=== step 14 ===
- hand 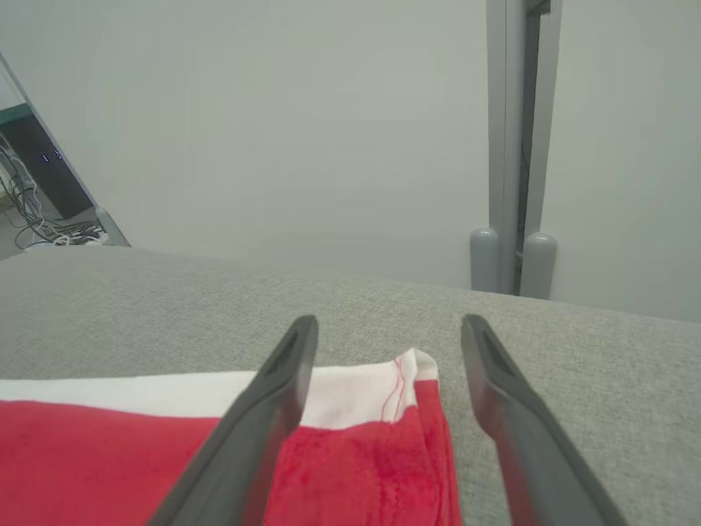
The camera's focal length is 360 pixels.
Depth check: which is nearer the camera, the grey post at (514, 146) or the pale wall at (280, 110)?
grey post
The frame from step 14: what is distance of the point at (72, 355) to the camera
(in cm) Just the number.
21.0
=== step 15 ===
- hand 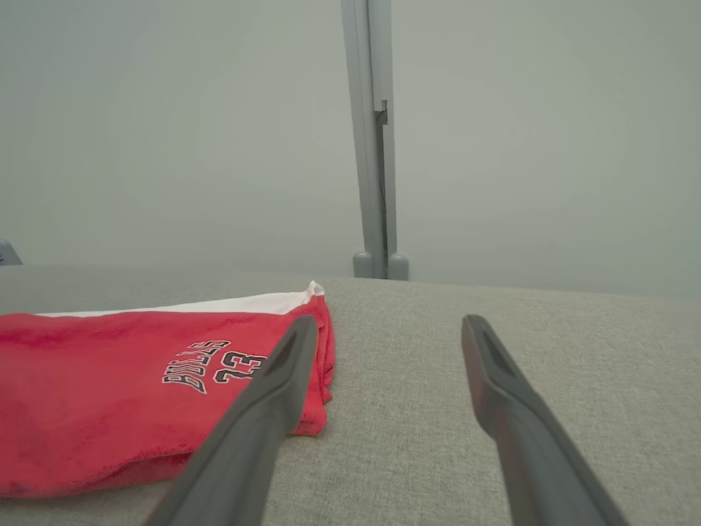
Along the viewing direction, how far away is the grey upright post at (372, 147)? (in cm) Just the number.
62.4
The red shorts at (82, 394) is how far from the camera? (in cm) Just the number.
19.9
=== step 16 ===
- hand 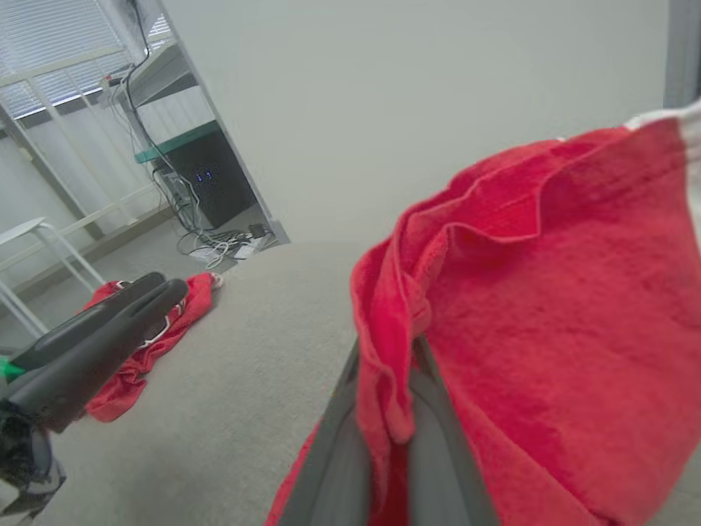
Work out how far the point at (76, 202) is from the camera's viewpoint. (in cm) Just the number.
264.4
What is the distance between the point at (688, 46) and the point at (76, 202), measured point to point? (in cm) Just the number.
321.3
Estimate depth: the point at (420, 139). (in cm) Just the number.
69.4
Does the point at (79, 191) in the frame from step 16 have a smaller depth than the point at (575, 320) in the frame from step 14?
No
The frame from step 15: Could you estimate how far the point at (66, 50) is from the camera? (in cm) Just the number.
68.3
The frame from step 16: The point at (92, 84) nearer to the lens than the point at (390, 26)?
No
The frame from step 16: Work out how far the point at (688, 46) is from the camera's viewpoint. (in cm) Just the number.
39.2
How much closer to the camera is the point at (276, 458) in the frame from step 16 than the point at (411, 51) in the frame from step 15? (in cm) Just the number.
30.9
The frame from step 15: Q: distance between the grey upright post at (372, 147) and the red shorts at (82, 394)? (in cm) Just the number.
53.4
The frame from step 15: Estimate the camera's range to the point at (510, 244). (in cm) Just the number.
62.4
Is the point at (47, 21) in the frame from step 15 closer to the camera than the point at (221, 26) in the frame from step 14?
No
